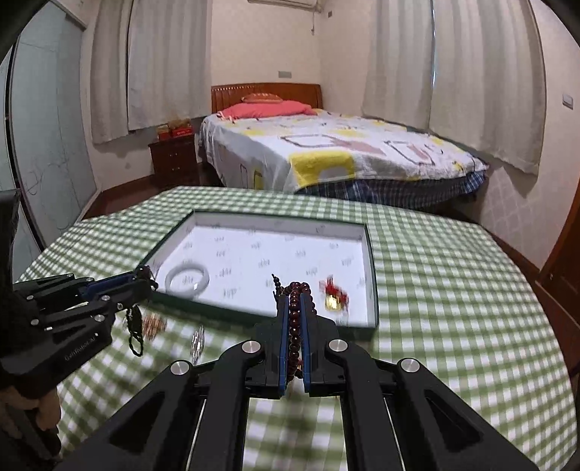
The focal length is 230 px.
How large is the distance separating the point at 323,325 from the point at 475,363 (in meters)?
0.26

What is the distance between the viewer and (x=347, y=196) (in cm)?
70.8

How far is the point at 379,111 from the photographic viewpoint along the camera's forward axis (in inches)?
69.71

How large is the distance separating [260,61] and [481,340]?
2.94 meters

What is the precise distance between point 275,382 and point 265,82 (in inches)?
112.31

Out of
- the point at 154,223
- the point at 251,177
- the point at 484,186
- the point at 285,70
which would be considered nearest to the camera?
the point at 154,223

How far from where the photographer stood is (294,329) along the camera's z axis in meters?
0.10

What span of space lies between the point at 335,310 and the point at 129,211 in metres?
0.59

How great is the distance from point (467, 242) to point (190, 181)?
2230mm

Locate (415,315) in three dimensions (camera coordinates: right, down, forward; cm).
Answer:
(16.1, 10.2, 25.3)

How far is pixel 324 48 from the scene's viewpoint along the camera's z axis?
7.131 ft

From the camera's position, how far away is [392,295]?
0.29 metres

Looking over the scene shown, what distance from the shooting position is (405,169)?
2.583 feet

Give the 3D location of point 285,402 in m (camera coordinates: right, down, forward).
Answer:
(-0.006, 0.156, 0.175)

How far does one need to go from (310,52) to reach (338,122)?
165.4 centimetres

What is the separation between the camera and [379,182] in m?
0.75

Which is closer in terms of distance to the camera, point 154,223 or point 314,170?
point 154,223

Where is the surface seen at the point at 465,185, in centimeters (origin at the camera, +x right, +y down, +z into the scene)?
(103.5, -30.7, 106.0)

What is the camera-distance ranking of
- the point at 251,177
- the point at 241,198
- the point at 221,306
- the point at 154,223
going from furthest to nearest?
the point at 251,177
the point at 241,198
the point at 154,223
the point at 221,306

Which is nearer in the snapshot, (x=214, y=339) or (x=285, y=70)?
(x=214, y=339)

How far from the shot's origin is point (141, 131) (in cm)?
189.9

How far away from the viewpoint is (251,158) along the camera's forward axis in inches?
33.26

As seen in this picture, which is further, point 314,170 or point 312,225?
point 314,170
